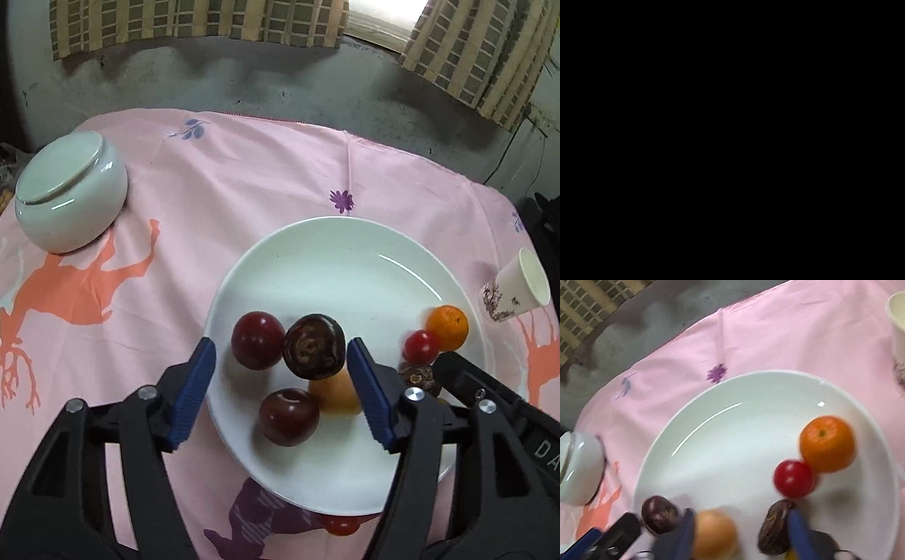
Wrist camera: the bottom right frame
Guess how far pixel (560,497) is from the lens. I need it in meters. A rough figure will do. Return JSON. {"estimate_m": 0.30}
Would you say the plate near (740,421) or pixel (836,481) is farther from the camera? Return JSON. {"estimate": "plate near (740,421)"}
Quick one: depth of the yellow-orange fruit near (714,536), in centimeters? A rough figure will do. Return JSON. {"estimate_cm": 16}
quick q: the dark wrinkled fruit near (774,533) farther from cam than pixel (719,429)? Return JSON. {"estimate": false}
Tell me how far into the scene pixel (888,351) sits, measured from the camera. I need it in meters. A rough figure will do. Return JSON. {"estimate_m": 0.20}
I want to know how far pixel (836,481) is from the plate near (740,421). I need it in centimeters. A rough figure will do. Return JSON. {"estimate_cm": 11}
